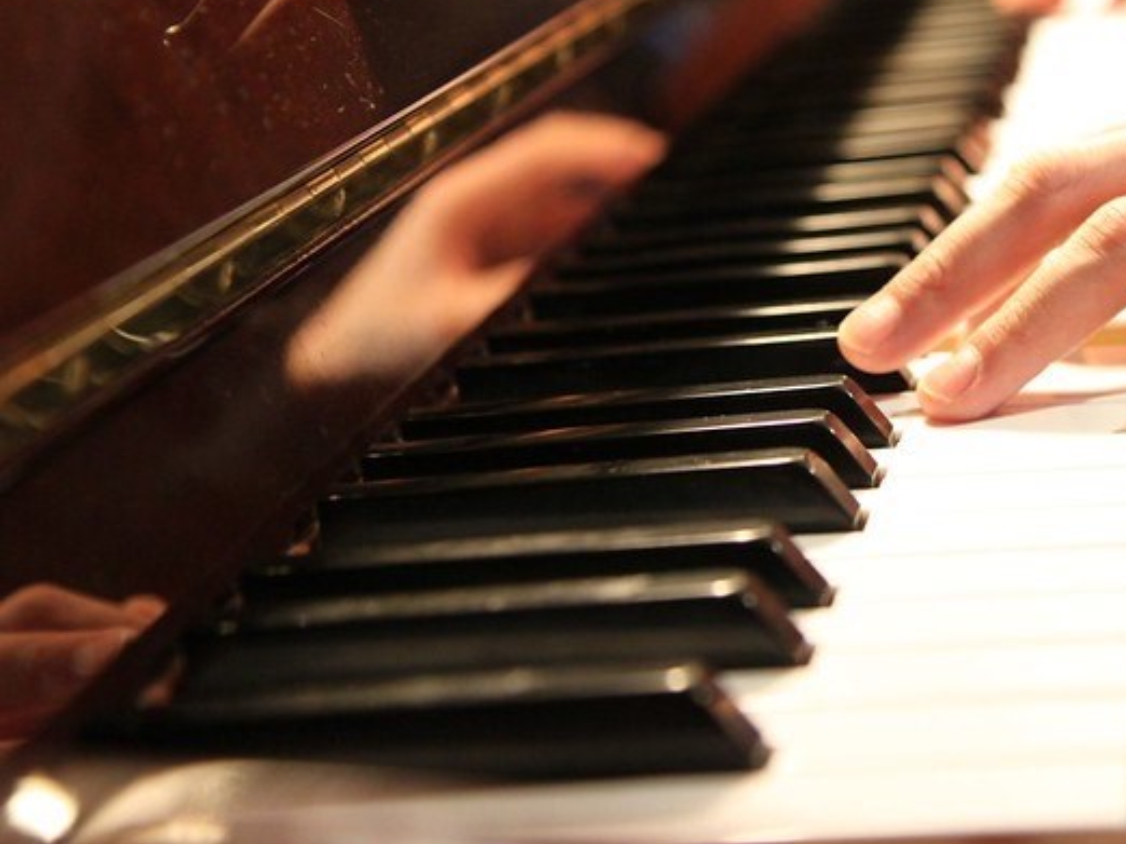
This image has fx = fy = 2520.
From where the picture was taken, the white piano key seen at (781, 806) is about thirty-seven centimetres away.
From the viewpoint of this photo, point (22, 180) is forty-one centimetres away.
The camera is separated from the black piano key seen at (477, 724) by thirty-nine centimetres.
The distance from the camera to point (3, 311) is forty centimetres.
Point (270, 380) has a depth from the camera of forty-six centimetres.
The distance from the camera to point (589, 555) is forty-three centimetres.
